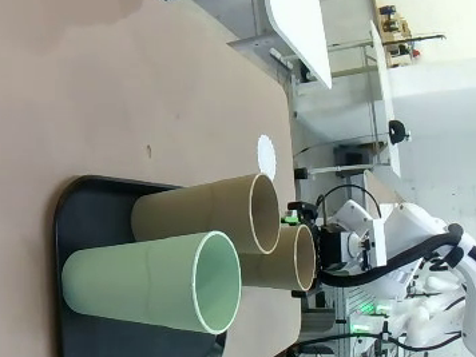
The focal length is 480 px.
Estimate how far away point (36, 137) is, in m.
0.449
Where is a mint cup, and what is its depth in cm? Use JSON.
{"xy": [175, 282], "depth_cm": 37.9}
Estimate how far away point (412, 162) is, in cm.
479.1
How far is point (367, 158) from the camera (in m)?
4.625
